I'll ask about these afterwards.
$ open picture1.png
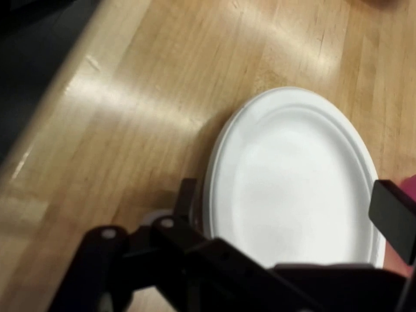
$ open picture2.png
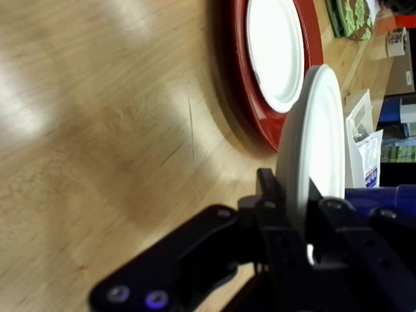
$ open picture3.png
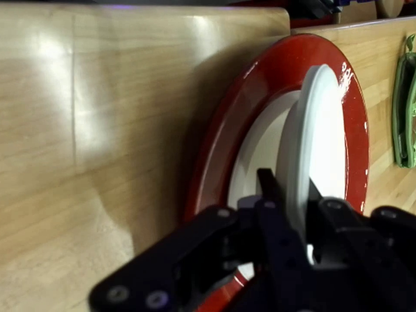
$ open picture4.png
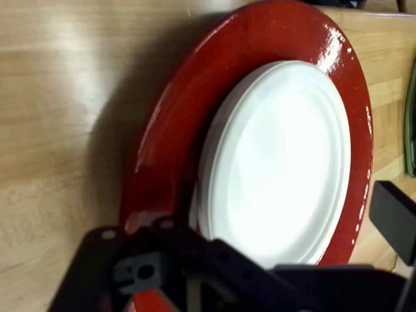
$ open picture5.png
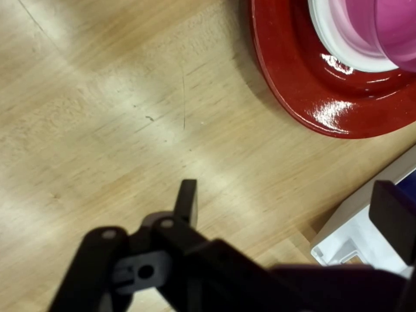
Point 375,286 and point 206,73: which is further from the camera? point 206,73
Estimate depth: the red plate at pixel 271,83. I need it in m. 0.23 metres
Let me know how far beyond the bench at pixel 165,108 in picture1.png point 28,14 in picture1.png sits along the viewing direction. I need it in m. 0.91 metres
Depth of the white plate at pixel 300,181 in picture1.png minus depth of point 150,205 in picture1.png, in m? 0.05 metres
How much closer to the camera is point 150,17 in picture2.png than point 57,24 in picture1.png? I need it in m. 0.89 metres
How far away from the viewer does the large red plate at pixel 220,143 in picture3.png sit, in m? 0.17 metres
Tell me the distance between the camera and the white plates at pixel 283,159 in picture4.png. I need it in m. 0.23 metres
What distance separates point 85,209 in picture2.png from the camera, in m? 0.19 metres
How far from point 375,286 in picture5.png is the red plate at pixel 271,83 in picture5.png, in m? 0.17 metres
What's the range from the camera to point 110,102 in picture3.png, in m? 0.15 metres
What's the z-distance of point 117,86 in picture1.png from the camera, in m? 0.15 metres
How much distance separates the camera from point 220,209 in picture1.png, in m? 0.16 metres
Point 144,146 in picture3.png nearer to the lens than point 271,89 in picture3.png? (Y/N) Y
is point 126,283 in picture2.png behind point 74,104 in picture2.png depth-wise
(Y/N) N
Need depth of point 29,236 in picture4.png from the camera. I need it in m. 0.14 metres
